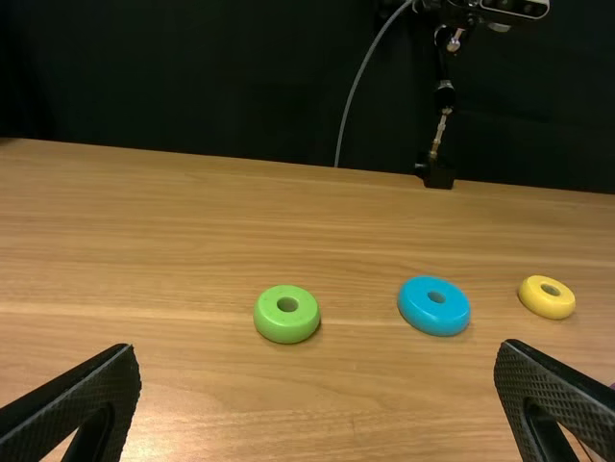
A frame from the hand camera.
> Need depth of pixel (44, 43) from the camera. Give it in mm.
596 millimetres.
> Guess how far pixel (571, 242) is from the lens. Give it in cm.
49.9 centimetres.
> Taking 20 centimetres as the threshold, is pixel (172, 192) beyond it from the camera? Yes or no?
Yes.
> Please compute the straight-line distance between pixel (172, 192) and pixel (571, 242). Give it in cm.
52.7 centimetres.
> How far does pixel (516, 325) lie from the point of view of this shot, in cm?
33.9 centimetres.
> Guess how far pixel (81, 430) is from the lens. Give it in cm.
6.5 centimetres.
